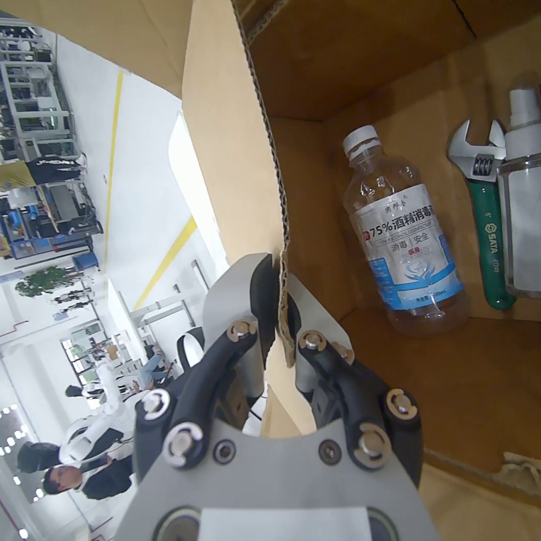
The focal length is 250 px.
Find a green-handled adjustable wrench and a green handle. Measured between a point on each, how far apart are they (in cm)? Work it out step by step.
Green-handled adjustable wrench: at (477, 160), depth ≈ 17.0 cm
Green handle: at (484, 195), depth ≈ 17.4 cm
Difference across the image ≈ 2.5 cm
Depth difference = 17.4 − 17.0 = 0.4 cm
Total distance = √(difference across the image² + depth difference²) = √(2.5² + 0.4²) = 2.5 cm
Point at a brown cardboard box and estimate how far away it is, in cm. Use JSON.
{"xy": [410, 67], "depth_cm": 17.6}
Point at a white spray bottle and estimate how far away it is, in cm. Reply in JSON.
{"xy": [532, 180], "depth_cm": 14.0}
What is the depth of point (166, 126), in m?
1.663
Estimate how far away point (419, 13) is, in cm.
12.5
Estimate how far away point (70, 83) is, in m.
2.788
